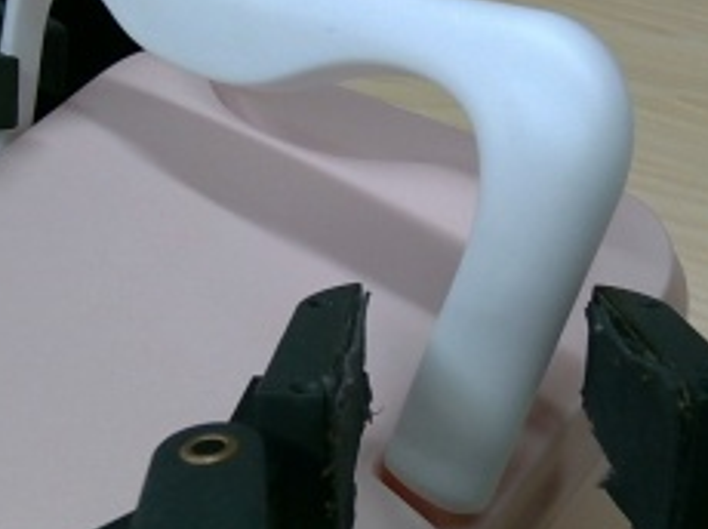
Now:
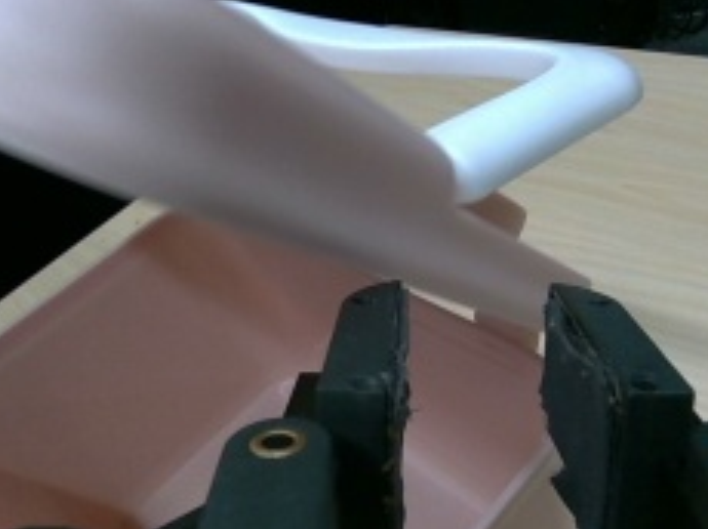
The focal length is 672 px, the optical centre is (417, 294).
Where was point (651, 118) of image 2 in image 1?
out of view
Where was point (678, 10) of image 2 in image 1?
out of view
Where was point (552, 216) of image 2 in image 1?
hidden
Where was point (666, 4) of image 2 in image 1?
out of view
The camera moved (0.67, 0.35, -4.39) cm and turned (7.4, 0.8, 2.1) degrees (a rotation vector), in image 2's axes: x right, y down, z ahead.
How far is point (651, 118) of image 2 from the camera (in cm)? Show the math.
Match in image 1: out of view, so can't triangulate
Depth by eye ≈ 48.0 cm
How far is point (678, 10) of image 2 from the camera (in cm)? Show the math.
Match in image 1: out of view, so can't triangulate
Depth by eye ≈ 186.7 cm
